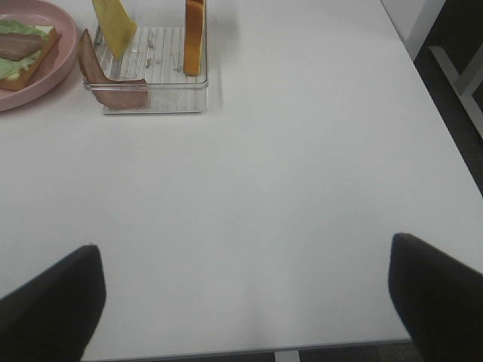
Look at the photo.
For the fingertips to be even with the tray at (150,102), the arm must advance 33.8 cm.
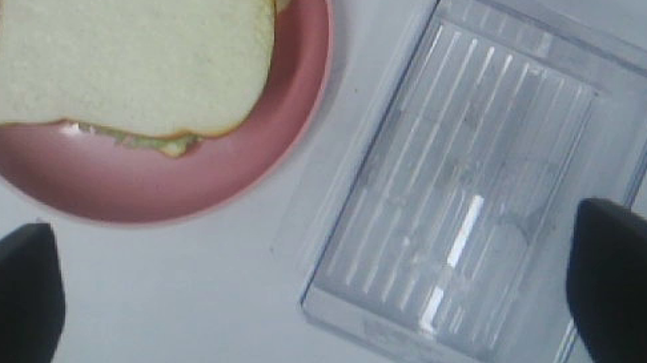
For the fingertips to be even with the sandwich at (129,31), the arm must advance 21.6 cm.
